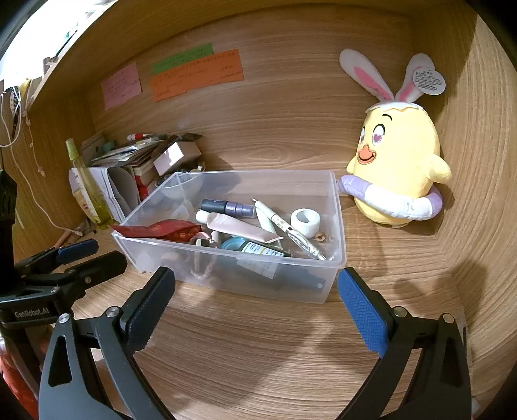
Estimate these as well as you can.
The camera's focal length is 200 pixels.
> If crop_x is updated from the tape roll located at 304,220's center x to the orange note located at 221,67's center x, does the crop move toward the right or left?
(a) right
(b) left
(b)
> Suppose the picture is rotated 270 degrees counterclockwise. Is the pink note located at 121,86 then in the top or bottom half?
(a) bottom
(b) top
(b)
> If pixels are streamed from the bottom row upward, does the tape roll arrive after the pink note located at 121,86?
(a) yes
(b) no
(b)
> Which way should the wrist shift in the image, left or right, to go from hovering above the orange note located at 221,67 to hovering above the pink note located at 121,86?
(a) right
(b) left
(b)
